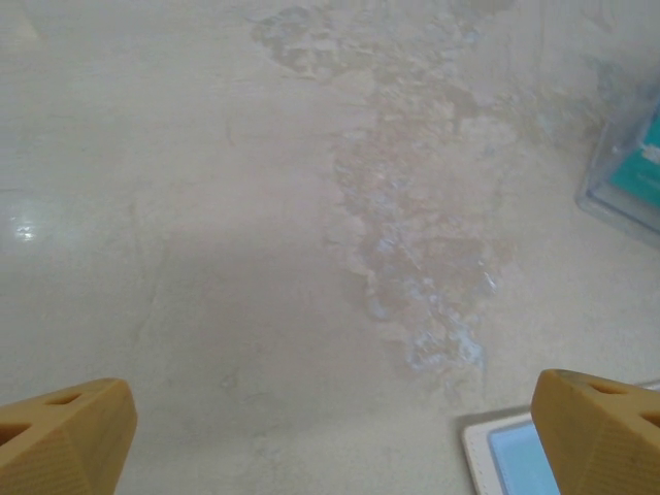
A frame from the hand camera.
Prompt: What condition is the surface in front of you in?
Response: It is a pale, greyish surface that looks worn, with patchy marks on it.

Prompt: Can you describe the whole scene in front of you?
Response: I see a pale, worn surface that is mostly empty, with my two tan gripper fingers at the lower corners. At the right edge is part of a clear container with something teal in it. Near the bottom right is part of a light blue object with a pale rim.

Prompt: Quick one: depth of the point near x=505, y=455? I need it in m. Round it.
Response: 0.19

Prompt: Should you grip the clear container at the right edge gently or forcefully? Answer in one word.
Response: Gently

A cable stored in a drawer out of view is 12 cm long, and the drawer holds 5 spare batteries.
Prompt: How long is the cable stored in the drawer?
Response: The cable is 12 cm long.

